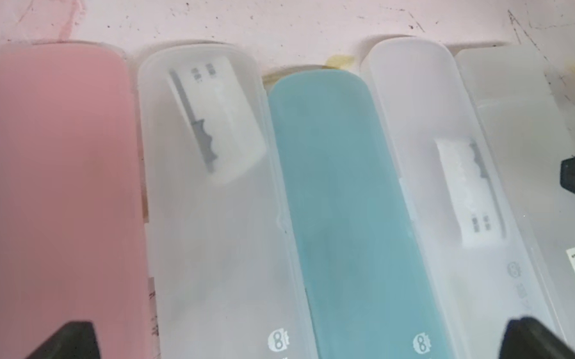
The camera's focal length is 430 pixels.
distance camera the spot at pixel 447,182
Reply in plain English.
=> The z-distance from the camera to the spot at pixel 447,182 is 309 millimetres.
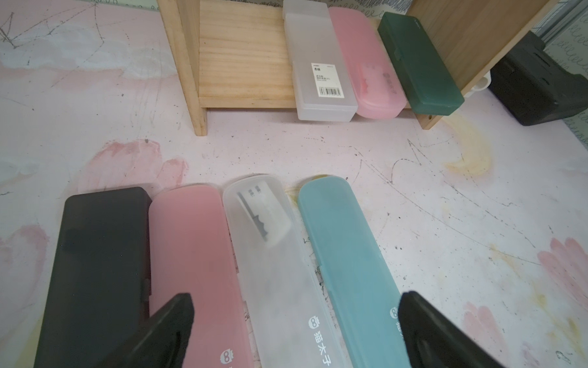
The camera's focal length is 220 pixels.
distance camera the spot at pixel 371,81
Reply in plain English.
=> The z-distance from the camera to the spot at pixel 371,81 is 293 millimetres.
